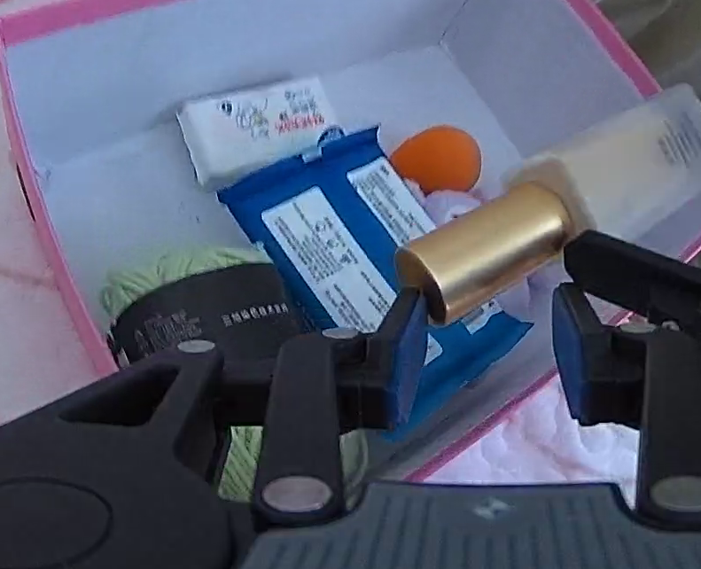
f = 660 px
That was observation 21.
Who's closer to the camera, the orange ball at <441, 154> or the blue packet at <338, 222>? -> The blue packet
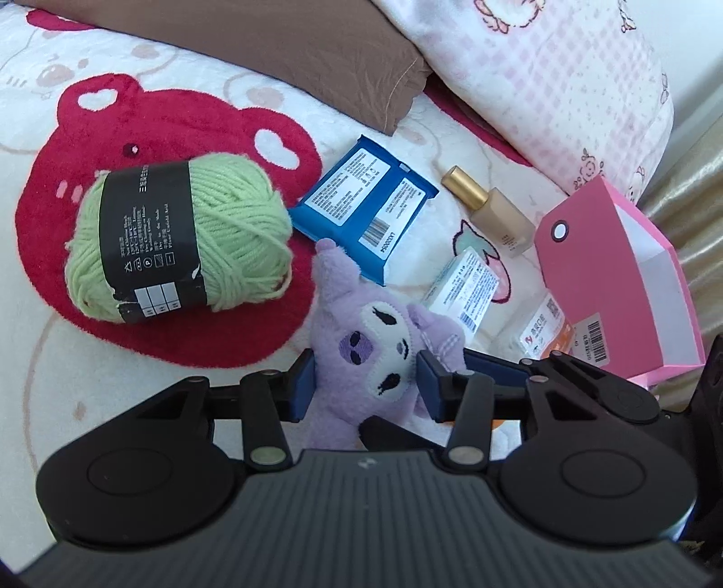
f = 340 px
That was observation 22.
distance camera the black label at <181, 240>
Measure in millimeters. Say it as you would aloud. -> One hundred twenty-two millimetres
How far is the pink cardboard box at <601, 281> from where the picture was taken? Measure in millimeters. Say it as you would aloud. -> Two hundred sixty-one millimetres
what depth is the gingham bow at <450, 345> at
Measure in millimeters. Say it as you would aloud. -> One hundred seventy-six millimetres
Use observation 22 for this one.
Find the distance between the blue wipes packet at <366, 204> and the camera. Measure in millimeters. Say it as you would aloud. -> Two hundred forty millimetres
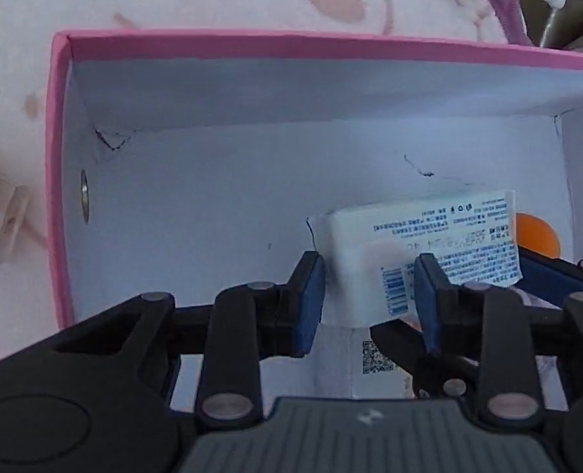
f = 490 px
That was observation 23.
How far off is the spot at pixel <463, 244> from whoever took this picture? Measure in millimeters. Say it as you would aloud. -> One hundred sixty-four millimetres
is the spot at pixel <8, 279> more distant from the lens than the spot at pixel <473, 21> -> No
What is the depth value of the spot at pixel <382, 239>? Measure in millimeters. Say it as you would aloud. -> One hundred fifty-three millimetres
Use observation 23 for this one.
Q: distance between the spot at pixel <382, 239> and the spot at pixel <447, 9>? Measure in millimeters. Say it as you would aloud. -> One hundred eighty-three millimetres
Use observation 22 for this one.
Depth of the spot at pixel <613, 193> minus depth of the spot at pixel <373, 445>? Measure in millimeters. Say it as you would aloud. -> One hundred sixty-four millimetres
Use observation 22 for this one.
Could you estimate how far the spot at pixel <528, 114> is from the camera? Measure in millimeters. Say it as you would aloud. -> Three hundred forty-nine millimetres
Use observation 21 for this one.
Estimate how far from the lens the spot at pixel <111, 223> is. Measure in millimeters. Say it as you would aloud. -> Three hundred three millimetres
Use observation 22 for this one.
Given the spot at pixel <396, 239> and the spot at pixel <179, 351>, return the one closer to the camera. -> The spot at pixel <179, 351>
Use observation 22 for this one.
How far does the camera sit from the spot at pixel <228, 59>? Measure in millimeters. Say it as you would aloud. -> Two hundred fifty millimetres
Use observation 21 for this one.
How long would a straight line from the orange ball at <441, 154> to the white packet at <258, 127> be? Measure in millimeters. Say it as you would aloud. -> Ninety-six millimetres
